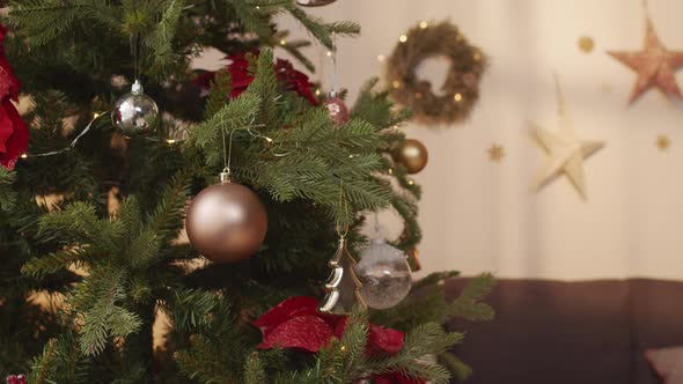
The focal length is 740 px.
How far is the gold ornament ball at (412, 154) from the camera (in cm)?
122.0
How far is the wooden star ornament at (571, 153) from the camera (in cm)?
223.2
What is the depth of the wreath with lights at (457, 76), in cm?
215.2
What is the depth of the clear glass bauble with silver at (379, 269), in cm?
92.9
